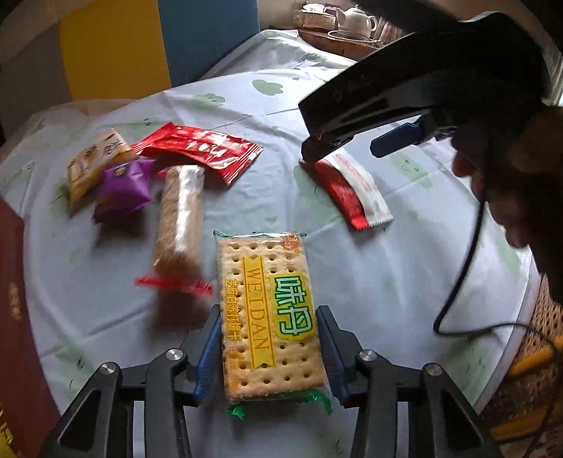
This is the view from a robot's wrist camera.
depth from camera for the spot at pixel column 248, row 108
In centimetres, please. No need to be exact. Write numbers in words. Twenty-seven centimetres
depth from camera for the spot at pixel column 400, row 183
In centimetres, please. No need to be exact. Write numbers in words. Twenty-one centimetres
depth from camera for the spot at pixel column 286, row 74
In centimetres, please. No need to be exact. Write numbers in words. Thirty-six centimetres
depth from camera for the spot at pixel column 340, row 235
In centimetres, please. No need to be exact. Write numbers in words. Seventeen centimetres
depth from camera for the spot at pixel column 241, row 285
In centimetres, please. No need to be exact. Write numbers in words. Eleven centimetres
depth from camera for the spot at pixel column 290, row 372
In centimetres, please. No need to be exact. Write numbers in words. Nine centimetres
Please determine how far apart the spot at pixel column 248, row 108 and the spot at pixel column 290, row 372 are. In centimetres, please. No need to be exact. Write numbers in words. Twenty-nine centimetres
